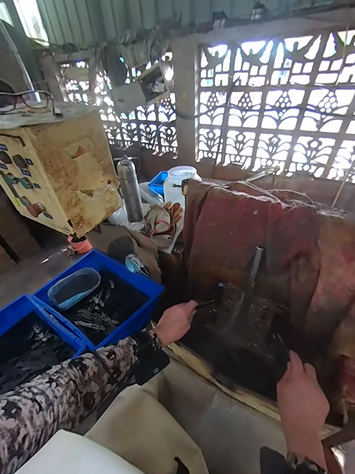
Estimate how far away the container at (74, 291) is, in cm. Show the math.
Edges: (53, 303), (97, 271)
True span: about 22.9 cm
Apparent span = sqrt((97 - 53)^2 + (303 - 271)^2) = 54 px
Focal length: about 210 px
Depth = focal length * true span / apparent span = 210 * 22.9 / 54 = 89.1 cm
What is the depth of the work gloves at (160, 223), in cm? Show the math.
Edges: (164, 203), (164, 251)
True span: about 17.7 cm
Apparent span = 251 - 203 = 48 px
Depth = focal length * true span / apparent span = 210 * 17.7 / 48 = 77.4 cm
